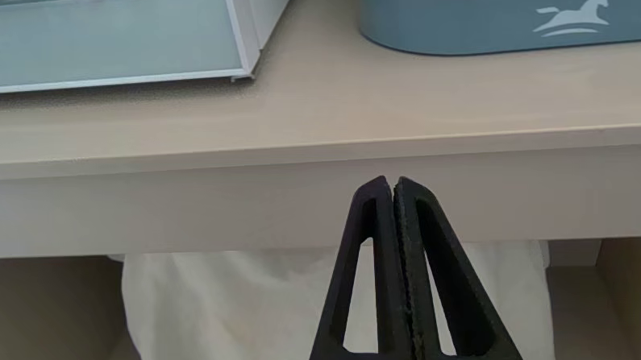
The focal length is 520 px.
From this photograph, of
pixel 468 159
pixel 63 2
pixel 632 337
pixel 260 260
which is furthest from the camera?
pixel 632 337

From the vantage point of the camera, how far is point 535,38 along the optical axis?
414 mm

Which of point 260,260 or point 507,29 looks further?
point 260,260

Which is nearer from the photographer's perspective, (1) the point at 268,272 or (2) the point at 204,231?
(2) the point at 204,231

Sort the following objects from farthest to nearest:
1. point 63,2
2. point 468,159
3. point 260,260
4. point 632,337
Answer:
point 632,337 → point 260,260 → point 63,2 → point 468,159

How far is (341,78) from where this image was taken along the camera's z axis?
0.425 metres

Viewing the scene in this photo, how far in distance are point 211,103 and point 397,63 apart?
5.99 inches

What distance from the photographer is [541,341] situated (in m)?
0.626

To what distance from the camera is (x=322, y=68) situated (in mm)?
444

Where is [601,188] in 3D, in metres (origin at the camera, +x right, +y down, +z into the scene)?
(0.195, 0.006, 0.355)

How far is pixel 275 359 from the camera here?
0.642 meters

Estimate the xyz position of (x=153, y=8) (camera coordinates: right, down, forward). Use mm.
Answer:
(-120, -123, 397)

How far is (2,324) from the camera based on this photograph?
0.645m

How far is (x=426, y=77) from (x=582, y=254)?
58.7 cm

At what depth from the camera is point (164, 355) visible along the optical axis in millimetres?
664

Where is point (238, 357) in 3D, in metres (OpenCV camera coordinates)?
(-0.104, 0.224, 0.651)

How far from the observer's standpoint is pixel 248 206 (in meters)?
0.393

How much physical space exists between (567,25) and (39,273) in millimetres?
691

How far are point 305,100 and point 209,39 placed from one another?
8.4cm

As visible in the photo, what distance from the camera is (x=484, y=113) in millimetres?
355

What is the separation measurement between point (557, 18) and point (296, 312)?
40.4cm

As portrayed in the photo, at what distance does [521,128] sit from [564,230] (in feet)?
0.332

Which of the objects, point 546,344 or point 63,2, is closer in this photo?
point 63,2
